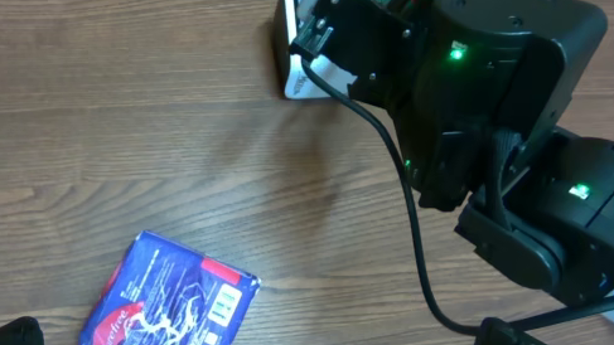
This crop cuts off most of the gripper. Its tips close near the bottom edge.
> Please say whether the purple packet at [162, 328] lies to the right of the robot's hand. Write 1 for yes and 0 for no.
0
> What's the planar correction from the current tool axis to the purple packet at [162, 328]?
left by 0.074 m, then down by 0.175 m
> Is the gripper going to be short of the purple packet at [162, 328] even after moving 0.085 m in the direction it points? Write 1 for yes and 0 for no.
1
